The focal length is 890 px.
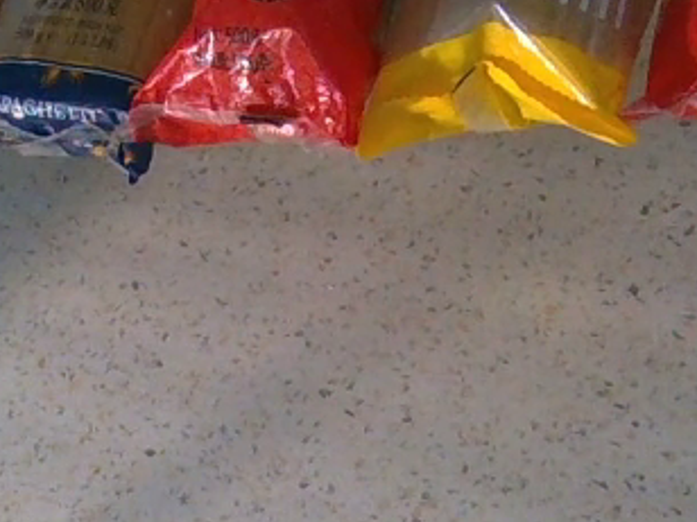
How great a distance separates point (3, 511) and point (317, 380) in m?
0.137

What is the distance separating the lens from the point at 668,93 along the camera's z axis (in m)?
0.259

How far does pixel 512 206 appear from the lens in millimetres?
344

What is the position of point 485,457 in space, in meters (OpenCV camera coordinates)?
(0.045, 0.066, 0.301)

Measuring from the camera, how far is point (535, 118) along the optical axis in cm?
28.5

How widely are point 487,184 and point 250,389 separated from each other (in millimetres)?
118

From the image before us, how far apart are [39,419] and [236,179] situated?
0.425ft

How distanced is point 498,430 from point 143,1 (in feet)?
0.628

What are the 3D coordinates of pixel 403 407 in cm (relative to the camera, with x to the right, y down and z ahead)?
(1.9, 5.2, 31.6)

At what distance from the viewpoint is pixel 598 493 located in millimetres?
289

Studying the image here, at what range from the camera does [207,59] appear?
27.5cm

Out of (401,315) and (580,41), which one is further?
(401,315)

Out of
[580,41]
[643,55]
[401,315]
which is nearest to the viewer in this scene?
[580,41]

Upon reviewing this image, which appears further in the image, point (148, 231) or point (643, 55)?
point (148, 231)

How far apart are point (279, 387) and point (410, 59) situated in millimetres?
128

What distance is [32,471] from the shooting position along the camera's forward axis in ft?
1.098

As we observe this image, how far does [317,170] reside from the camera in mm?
370

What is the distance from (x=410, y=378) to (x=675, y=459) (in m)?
0.088

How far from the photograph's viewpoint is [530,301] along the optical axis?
324 mm

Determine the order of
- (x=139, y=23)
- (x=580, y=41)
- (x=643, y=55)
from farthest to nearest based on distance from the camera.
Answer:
1. (x=139, y=23)
2. (x=643, y=55)
3. (x=580, y=41)

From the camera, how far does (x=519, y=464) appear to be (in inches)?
11.73

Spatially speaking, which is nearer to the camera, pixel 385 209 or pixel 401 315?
pixel 401 315

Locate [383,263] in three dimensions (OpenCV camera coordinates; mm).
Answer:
(12, 1, 344)
